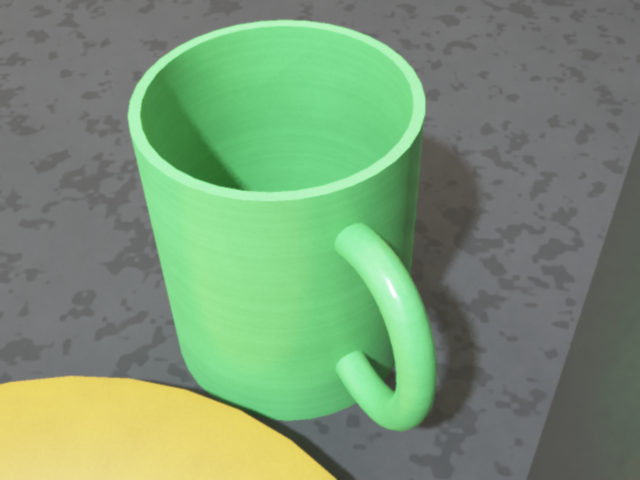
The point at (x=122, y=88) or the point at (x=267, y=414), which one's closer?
The point at (x=267, y=414) is closest.
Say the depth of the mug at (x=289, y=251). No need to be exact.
The mug at (x=289, y=251) sits about 207 mm away.
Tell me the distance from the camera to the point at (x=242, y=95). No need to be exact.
Maybe 261 mm.
